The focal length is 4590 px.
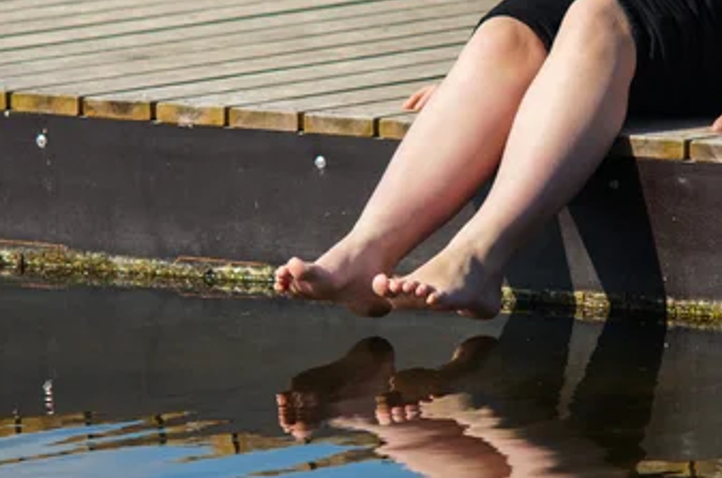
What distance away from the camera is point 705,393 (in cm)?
757

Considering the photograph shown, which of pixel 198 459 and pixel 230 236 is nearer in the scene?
pixel 198 459

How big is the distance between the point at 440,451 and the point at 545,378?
2.72ft

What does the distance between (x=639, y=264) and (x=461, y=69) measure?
57cm

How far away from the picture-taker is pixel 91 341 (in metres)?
8.43

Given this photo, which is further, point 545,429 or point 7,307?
point 7,307

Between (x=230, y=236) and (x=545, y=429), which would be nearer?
(x=545, y=429)

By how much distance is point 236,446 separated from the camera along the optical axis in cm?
710

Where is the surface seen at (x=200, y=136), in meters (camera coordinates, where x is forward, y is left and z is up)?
(8.83, 0.31, 0.20)

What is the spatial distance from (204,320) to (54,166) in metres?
0.65

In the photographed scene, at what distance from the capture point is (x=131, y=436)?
7250 millimetres

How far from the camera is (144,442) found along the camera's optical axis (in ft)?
23.5

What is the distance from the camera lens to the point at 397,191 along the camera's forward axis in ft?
26.0

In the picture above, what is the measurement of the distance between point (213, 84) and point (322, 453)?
2233mm

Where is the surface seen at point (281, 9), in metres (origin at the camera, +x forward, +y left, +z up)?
(10.78, 0.19, 0.54)

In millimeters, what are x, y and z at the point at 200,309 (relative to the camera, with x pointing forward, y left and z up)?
(8791, 308, -135)

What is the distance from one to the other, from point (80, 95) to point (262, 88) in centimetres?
36

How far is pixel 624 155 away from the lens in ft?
26.7

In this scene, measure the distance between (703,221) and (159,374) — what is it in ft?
3.29

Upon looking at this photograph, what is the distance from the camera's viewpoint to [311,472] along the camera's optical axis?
6.81 m

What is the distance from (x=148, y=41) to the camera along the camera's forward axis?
10.1 metres
